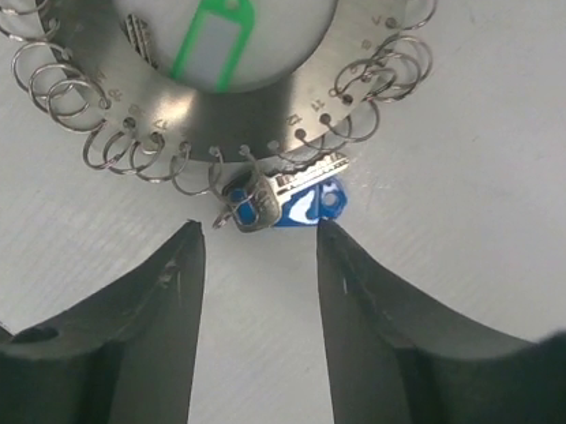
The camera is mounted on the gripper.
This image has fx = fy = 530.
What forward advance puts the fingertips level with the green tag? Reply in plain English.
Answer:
The green tag is 8.8 centimetres ahead.
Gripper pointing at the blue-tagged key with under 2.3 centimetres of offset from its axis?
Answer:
no
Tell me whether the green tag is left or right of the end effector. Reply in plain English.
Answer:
My answer: left.
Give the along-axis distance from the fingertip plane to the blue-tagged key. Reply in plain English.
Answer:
I'd say 4.9 centimetres.
